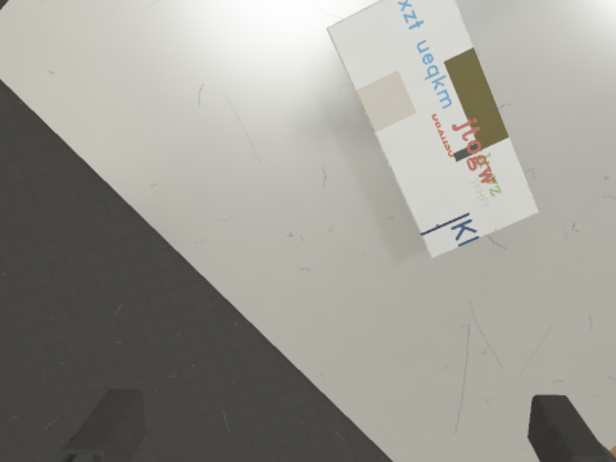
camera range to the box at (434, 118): 0.25 metres.
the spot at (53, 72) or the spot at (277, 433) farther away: The spot at (277, 433).
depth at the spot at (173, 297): 0.32 metres.
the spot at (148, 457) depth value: 0.35 metres.
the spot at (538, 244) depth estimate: 0.29 metres.
